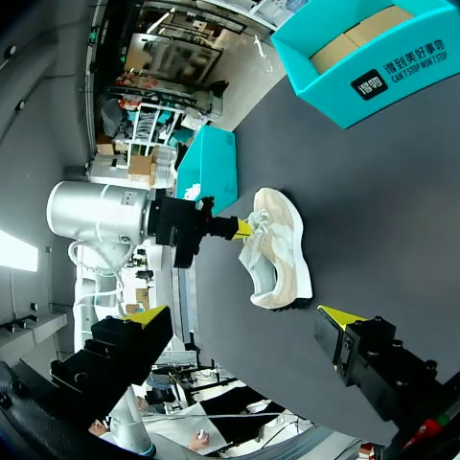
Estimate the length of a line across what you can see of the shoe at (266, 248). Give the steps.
Physical size ~ 12.8 cm
Endpoints: (241, 252), (300, 244)
Size in the image = sqrt((300 - 241)**2 + (252 - 244)**2) = 60 px
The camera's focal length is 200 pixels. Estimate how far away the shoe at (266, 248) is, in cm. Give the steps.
Depth = focal length * physical size / size in the image = 200 * 12.8 / 60 = 42.7 cm
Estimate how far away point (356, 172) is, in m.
0.319
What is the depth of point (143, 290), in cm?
408.0
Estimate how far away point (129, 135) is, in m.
3.219
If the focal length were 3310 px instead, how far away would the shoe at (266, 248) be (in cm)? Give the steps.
Depth = focal length * physical size / size in the image = 3310 * 12.8 / 60 = 706.1 cm
